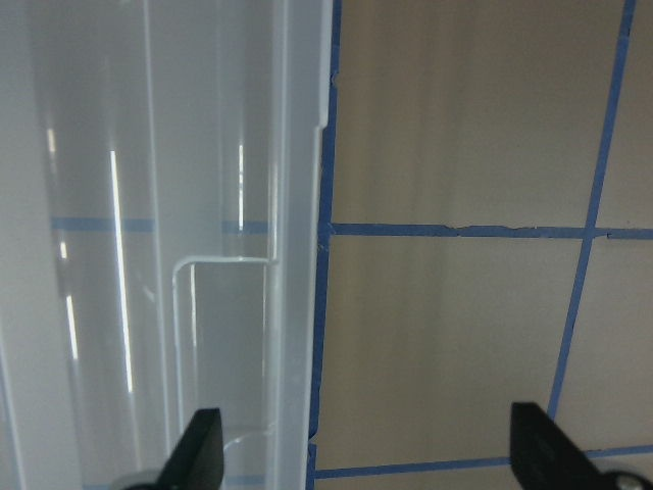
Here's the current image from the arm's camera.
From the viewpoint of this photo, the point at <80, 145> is 0.336 metres away.
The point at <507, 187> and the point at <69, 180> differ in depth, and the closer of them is the point at <69, 180>.
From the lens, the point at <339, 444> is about 0.443 metres away.
